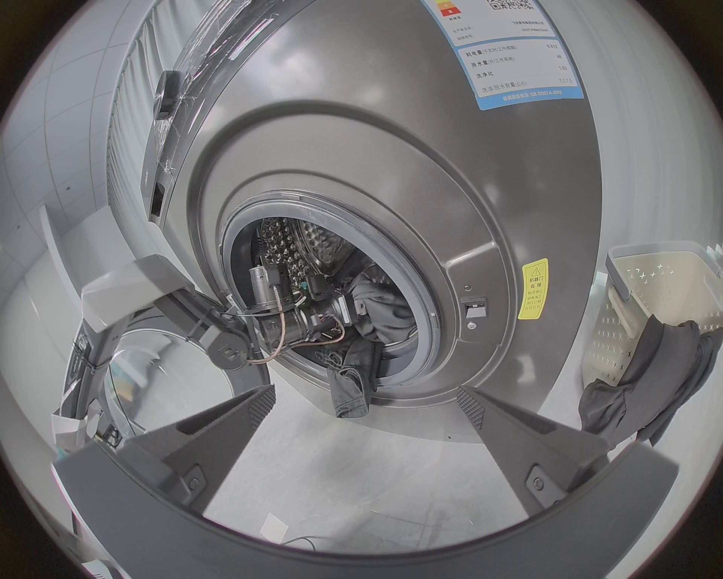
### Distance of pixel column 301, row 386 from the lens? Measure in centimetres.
About 49.3 centimetres from the camera.

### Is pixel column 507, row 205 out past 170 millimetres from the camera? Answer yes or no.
No.

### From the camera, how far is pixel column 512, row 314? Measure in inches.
5.5 inches.

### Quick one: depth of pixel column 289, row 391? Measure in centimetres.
Somewhere near 79.3 centimetres.

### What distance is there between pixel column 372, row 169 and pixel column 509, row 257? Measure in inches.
4.3 inches or so.

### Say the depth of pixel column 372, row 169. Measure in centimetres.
It's about 11.7 centimetres away.

